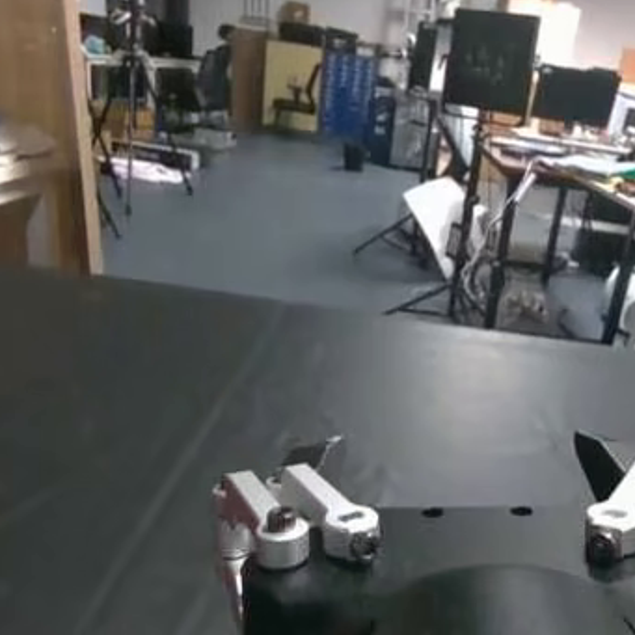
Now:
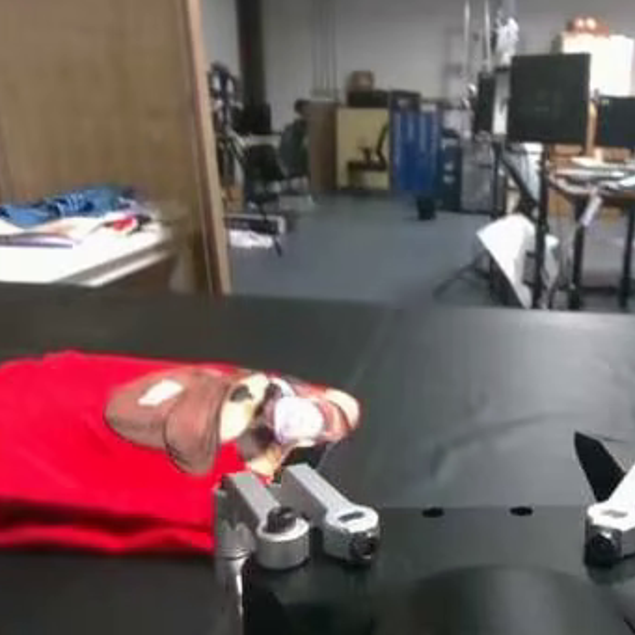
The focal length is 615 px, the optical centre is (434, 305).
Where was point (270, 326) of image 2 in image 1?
[107, 327]
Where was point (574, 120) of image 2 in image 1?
[514, 85]
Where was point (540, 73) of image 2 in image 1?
[484, 31]
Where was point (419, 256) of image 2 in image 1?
[341, 210]
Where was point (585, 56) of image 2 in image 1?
[533, 20]
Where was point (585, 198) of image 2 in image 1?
[519, 173]
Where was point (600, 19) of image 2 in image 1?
out of view
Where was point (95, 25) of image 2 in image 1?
out of view
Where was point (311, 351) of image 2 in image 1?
[152, 373]
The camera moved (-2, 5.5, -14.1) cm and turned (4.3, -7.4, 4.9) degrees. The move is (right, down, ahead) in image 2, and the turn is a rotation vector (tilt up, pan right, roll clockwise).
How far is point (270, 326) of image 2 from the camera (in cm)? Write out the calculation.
Same point in image 1: (107, 327)
Lens distortion: small
Without the rotation = (107, 327) rotated by (-4.3, 7.4, -4.9) degrees = (206, 394)
Parallax in y = 394 - 326 = 68 px
Pixels from centre = 394 - 305 = 89 px
Depth = (focal length * move down - pixels from centre * move ahead) / parallax = (615 * 5.5 - 89 * (-14.1)) / 68 = (3382.5 - (-1254.9)) / 68 = 4637.4 / 68 = 68.2 cm
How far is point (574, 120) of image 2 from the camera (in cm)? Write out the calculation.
Same point in image 1: (514, 85)
Lens distortion: small
Without the rotation = (514, 85) rotated by (-4.3, 7.4, -4.9) degrees = (576, 122)
Parallax in x = 576 - 574 = 2 px, too small to triangulate
Depth by eye ≈ 214.5 cm
